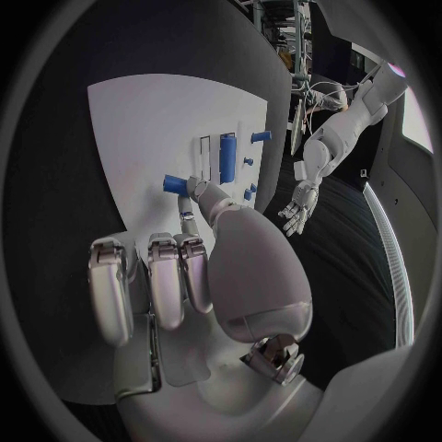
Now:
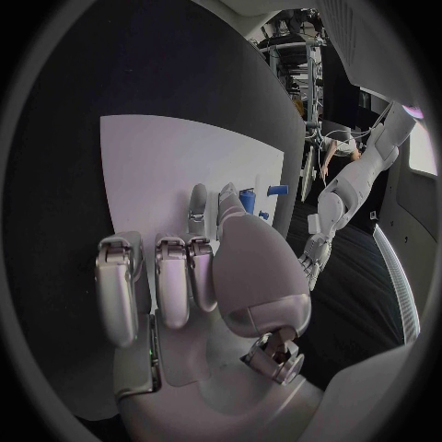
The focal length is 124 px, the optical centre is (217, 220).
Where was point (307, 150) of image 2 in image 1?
[295, 103]
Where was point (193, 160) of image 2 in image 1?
[177, 110]
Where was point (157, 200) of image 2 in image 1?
[147, 149]
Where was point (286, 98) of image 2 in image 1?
[269, 49]
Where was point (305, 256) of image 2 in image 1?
[293, 203]
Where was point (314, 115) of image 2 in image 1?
[302, 68]
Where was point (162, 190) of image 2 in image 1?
[151, 139]
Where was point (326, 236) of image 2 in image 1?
[312, 182]
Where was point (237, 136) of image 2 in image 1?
[217, 86]
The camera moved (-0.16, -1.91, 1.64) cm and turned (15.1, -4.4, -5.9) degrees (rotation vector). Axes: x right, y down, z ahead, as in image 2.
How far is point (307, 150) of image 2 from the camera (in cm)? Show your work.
Match in image 1: (295, 103)
Lens distortion: too large to triangulate
Depth by eye ~ 138.8 cm
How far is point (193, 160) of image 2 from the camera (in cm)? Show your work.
Match in image 1: (177, 110)
Lens distortion: too large to triangulate
Depth by eye ~ 12.4 cm
